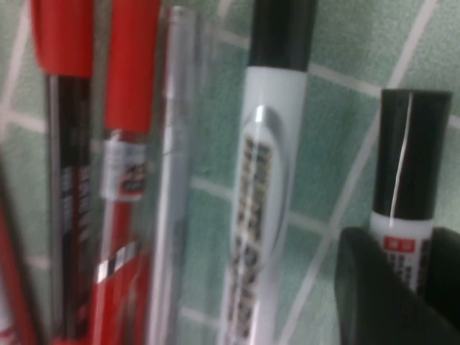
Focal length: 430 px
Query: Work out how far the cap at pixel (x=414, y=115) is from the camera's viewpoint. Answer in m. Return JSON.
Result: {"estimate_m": 0.102}
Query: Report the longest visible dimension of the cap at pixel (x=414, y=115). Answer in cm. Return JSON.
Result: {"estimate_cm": 3.1}
